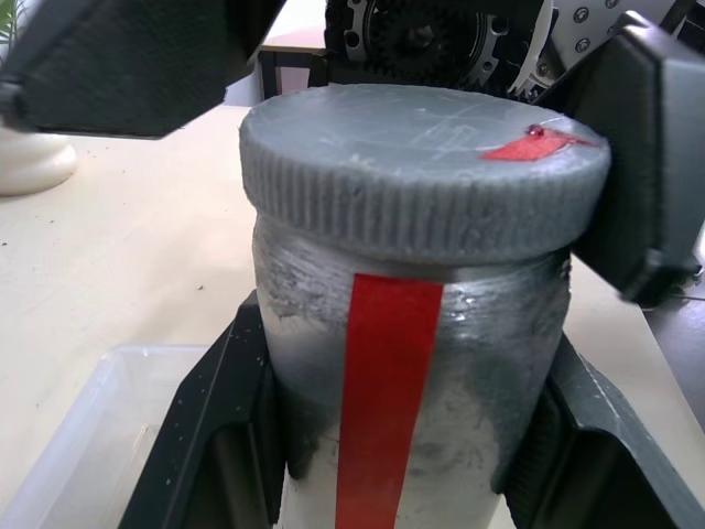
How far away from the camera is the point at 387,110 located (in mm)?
66

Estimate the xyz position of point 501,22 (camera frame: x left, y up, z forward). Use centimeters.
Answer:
(-3.9, 6.3, 11.0)

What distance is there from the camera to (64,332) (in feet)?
0.91

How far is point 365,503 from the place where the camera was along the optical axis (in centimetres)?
6.5

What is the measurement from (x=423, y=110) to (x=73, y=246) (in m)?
0.38

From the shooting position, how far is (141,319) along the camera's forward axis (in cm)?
28.7

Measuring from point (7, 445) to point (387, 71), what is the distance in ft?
0.79

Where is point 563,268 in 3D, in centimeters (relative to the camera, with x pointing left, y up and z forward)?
(-2.9, 0.0, 5.9)

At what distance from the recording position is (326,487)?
67 millimetres

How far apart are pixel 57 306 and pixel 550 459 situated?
1.085 feet

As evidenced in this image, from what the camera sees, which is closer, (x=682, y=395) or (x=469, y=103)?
(x=469, y=103)

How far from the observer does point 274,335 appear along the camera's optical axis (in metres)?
0.06

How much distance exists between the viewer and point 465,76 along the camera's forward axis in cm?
11.8

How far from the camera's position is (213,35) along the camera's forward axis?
0.07 metres

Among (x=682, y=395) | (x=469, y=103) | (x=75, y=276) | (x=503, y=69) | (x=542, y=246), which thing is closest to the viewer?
(x=542, y=246)

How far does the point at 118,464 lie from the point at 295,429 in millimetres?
172

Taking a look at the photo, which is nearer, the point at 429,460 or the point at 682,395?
the point at 429,460
